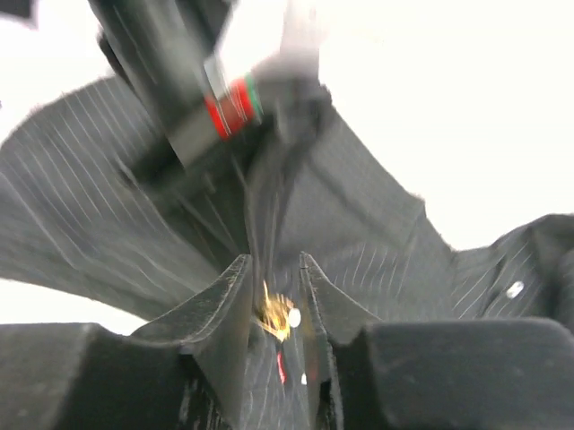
<question>am i left of the garment at 86,235
Write 1 for yes and 0 for no.</question>
<answer>0</answer>
<question>How far must the end effector move forward until its tips are level with the garment at 86,235?</question>
<answer>13.3 centimetres</answer>
